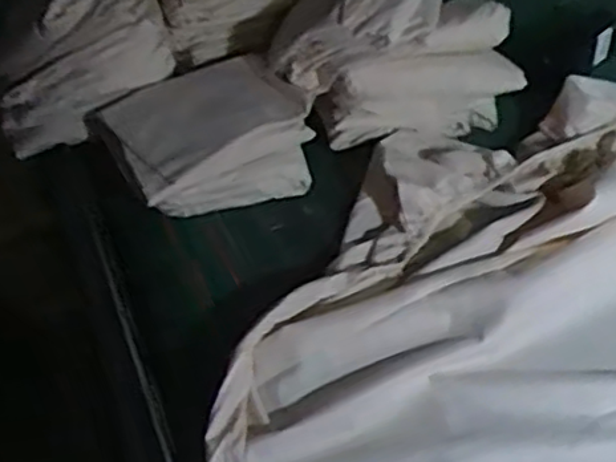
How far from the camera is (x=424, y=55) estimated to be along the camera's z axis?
3.120ft

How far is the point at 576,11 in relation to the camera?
1162 mm

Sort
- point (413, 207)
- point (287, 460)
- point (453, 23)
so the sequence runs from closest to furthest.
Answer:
point (287, 460) → point (413, 207) → point (453, 23)

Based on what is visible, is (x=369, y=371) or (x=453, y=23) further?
(x=453, y=23)

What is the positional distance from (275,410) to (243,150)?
1.080ft

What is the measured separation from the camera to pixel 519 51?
1.18 m

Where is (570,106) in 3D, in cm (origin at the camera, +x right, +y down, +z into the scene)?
(32.1, -15.2, 97.4)

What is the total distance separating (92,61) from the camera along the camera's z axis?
3.418 feet

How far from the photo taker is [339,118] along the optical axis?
3.328 ft

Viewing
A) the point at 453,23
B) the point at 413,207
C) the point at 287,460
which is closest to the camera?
the point at 287,460

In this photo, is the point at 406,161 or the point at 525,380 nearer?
the point at 525,380

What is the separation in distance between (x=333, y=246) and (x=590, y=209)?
0.28 meters

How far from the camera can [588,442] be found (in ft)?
2.33

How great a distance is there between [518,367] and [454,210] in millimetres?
207

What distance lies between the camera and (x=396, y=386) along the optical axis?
2.479ft

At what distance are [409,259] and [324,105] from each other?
26.1cm

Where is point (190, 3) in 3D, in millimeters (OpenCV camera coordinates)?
(-157, -304, 1049)

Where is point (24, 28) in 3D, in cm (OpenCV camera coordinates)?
(-36.7, -26.2, 101.2)

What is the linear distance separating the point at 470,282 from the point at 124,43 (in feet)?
1.81

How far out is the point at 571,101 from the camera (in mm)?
975

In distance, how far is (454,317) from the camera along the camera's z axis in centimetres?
78.5

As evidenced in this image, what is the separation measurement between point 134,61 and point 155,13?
0.07 metres
